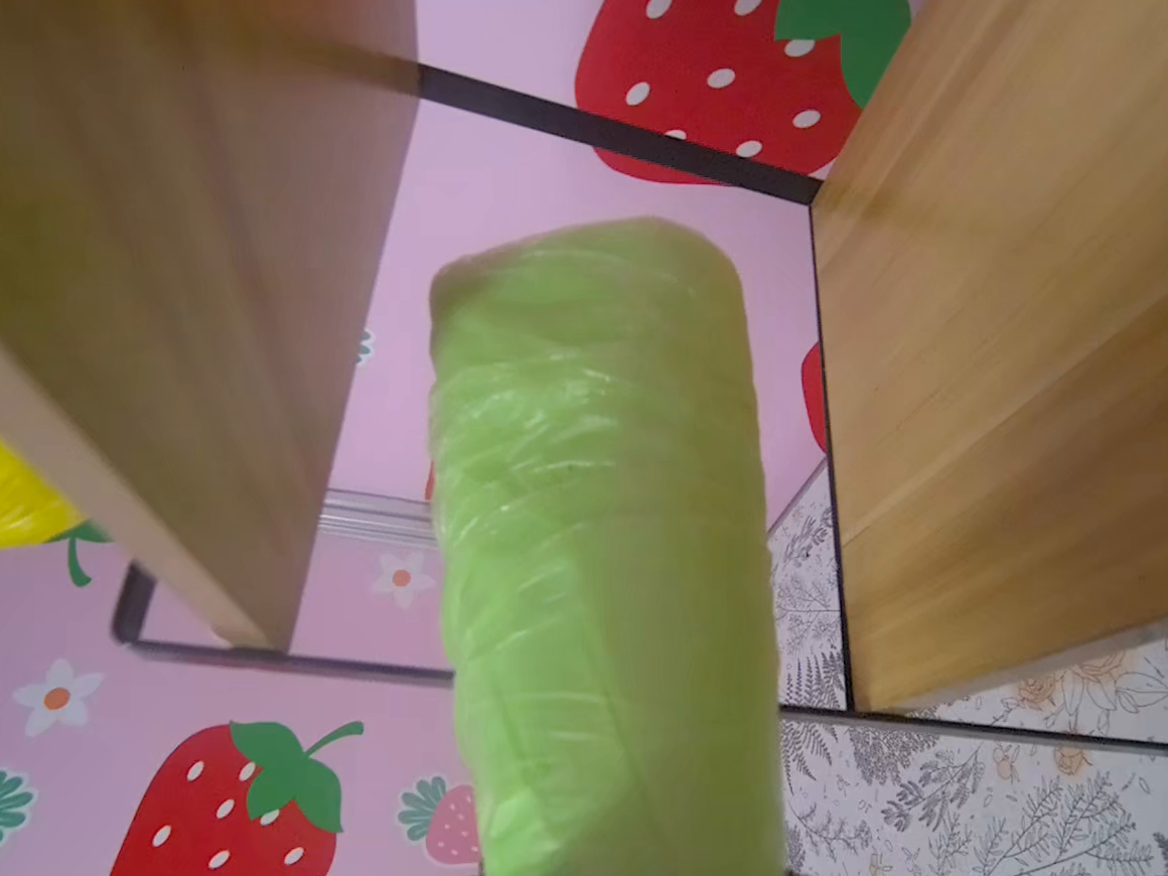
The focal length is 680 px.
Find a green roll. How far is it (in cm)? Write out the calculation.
Position in the image: (596, 438)
Edge pixels: (455, 705), (776, 681)
Size in the image = sqrt((776 - 455)^2 + (705 - 681)^2) = 322 px
True size: about 4.5 cm
Depth = focal length * true size / size in the image = 680 * 4.5 / 322 = 9.5 cm
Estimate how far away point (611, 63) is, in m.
0.39
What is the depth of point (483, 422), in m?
0.09
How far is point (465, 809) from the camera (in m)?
0.63
